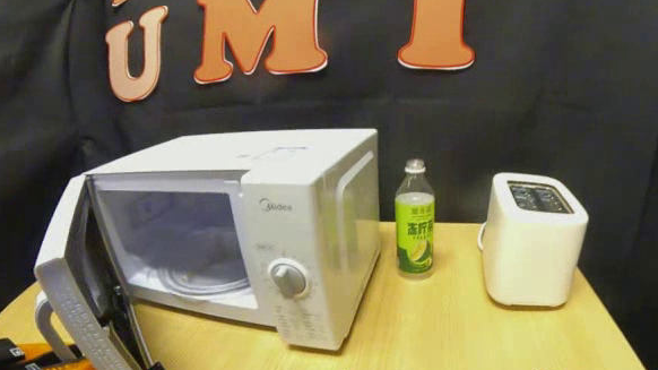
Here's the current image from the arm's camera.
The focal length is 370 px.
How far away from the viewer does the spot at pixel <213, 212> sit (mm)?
Somewhere near 682 mm.

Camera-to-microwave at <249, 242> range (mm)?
About 374 mm from the camera.

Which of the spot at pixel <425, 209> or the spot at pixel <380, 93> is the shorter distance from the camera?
The nearer one is the spot at pixel <425, 209>.

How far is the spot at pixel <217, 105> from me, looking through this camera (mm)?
I'd say 856 mm.

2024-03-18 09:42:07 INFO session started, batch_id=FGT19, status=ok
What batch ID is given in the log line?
FGT19

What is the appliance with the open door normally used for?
Heating food

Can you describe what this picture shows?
A white microwave with its door open, a bottle with a green label and a white toaster stand on a light wooden table in front of a black cloth with orange letters.

